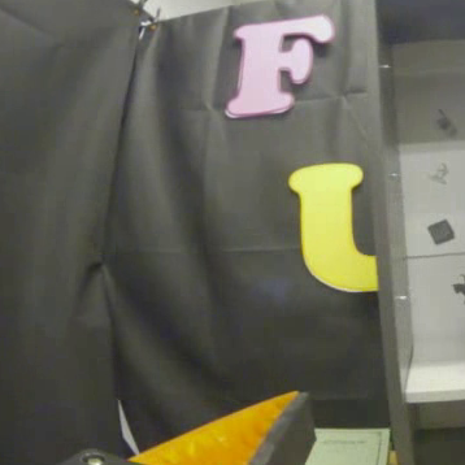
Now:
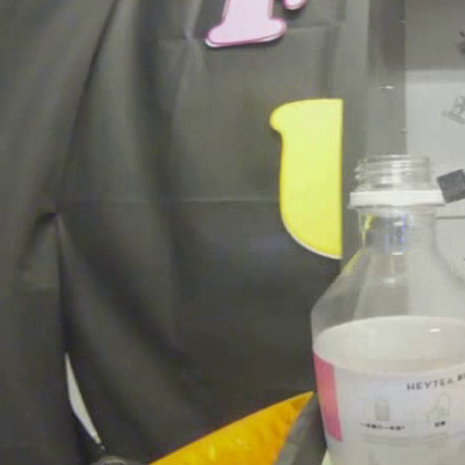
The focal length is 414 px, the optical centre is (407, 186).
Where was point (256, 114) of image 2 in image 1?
[275, 176]
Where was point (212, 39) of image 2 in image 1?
[231, 110]
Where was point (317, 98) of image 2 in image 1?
[328, 162]
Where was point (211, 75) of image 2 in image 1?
[232, 142]
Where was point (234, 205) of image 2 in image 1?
[264, 253]
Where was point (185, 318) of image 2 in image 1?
[225, 348]
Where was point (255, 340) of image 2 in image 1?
[287, 362]
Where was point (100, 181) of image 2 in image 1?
[141, 234]
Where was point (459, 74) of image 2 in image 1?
[439, 145]
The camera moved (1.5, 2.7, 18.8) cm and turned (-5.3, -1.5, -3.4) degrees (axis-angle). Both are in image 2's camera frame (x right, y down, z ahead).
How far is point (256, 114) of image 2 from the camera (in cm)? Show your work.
Match in image 1: (275, 176)
Lens distortion: too large to triangulate
Depth: about 76.3 cm
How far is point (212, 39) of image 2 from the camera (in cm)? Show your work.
Match in image 1: (231, 110)
Lens distortion: too large to triangulate
Depth: about 79.9 cm
